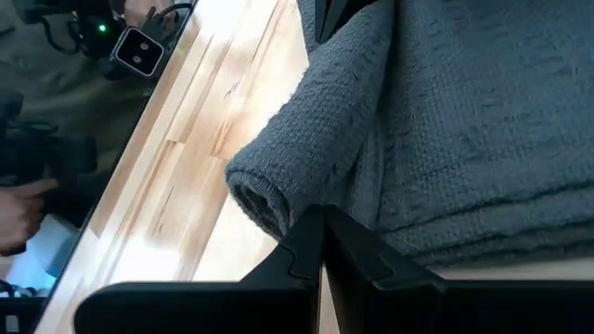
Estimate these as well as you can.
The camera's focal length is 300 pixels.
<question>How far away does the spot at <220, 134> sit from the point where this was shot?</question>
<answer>I'd estimate 0.206 meters.</answer>
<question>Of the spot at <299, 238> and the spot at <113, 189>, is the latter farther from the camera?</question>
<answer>Yes</answer>
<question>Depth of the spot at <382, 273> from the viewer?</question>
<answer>Somewhere near 0.060 meters.</answer>
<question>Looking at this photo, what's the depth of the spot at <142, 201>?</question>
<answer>Looks like 0.241 meters.</answer>
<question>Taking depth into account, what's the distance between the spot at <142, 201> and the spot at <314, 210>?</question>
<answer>Somewhere around 0.194 meters.</answer>
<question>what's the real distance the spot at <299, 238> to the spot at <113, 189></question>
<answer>I'd say 0.274 meters.</answer>
